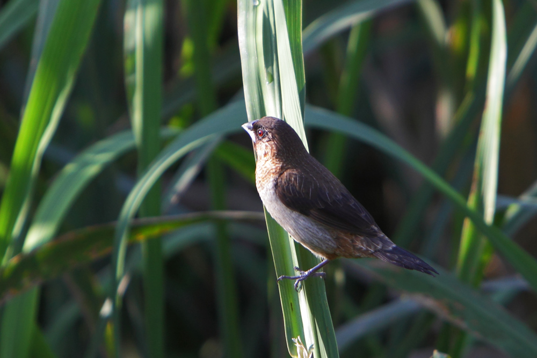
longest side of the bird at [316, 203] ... 105 mm
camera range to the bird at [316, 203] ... 318 mm
